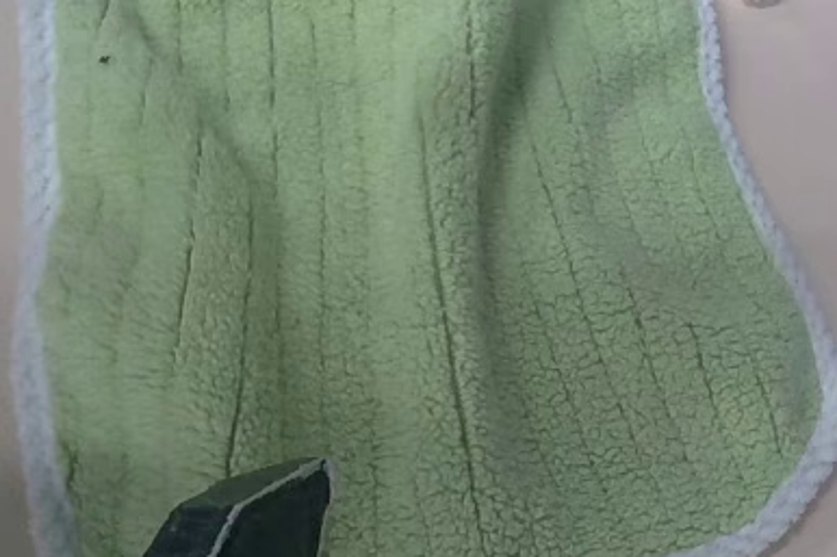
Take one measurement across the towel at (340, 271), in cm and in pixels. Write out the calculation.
Actual size ≈ 19.8 cm
Opposite edges: (22, 271), (801, 271)
Size in pixels = 801 - 22 = 779 px
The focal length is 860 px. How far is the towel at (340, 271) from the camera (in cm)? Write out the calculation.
Distance = focal length · actual size / size in pixels = 860 · 19.8 / 779 = 21.9 cm
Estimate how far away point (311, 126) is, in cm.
22.4
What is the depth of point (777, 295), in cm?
23.9
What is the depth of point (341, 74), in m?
0.233
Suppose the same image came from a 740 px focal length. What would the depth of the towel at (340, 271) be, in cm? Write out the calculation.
Distance = focal length · actual size / size in pixels = 740 · 19.8 / 779 = 18.8 cm
